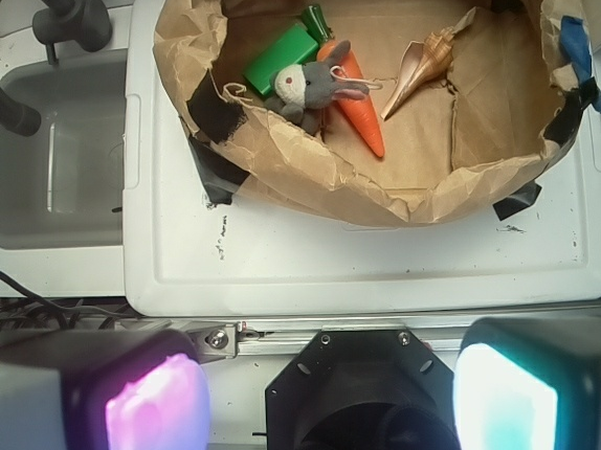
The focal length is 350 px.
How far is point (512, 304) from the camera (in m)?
0.277
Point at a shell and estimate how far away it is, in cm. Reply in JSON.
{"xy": [423, 67], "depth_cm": 26.7}
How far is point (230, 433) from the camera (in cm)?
28.0
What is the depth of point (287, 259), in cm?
28.4
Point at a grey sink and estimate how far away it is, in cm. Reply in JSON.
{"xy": [52, 173], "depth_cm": 36.5}
